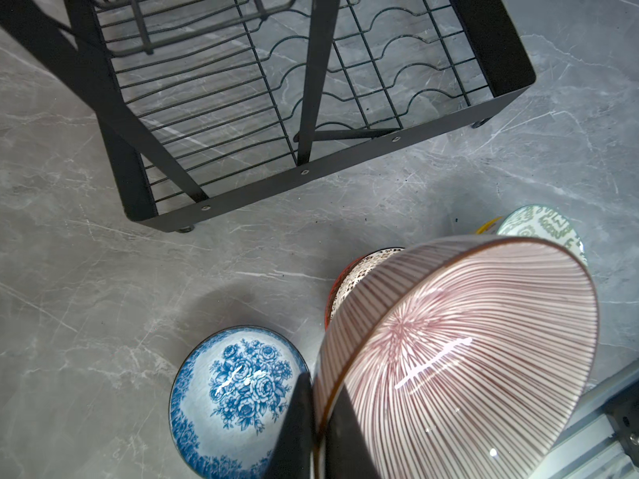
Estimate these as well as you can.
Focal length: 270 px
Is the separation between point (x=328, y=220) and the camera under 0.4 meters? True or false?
true
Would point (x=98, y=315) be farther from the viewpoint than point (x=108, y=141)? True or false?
true
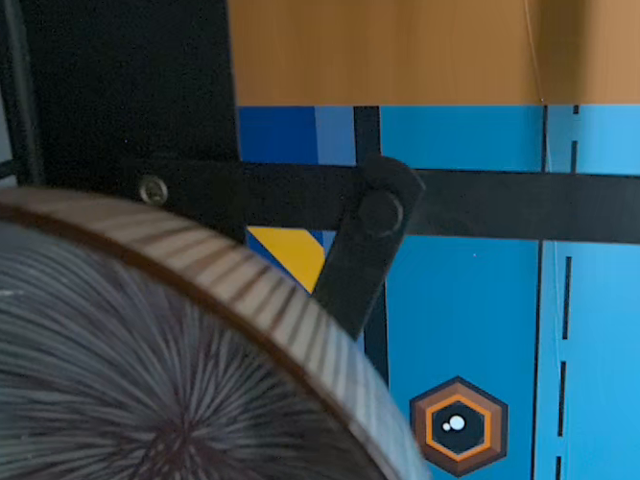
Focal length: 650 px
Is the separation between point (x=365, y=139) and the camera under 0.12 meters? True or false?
false
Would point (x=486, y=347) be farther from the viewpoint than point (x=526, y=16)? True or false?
true
